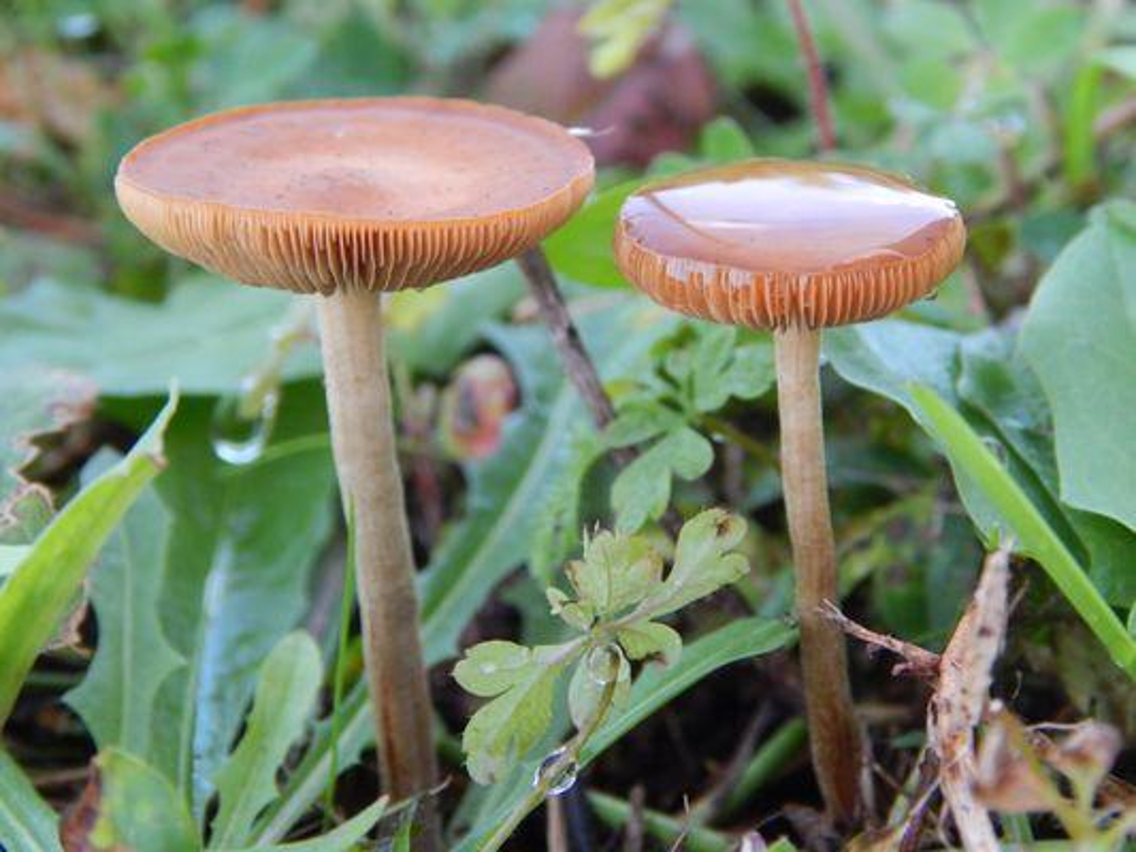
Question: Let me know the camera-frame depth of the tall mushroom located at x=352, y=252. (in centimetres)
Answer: 15 centimetres

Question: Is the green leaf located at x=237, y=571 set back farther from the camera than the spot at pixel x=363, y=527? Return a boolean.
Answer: true

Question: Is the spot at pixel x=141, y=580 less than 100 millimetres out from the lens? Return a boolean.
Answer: false

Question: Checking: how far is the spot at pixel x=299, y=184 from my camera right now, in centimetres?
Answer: 16 centimetres

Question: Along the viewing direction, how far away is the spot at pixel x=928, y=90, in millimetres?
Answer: 229 millimetres

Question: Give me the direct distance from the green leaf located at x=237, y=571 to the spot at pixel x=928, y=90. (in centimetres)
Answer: 9 centimetres

